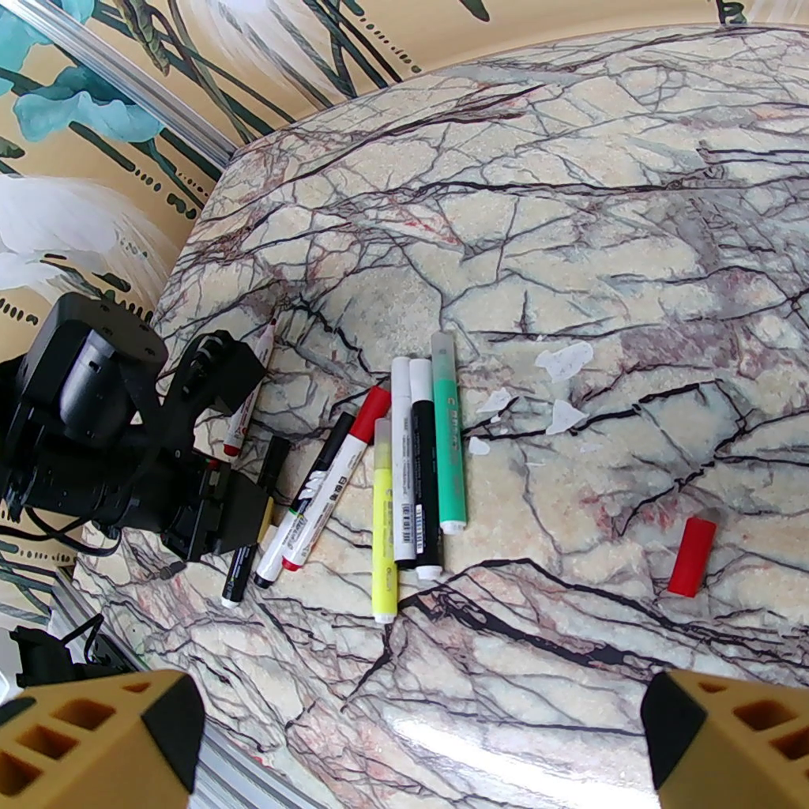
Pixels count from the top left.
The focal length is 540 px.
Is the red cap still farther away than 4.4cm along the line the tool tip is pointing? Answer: Yes.
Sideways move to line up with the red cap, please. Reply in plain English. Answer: Estimate: 12.3cm right.
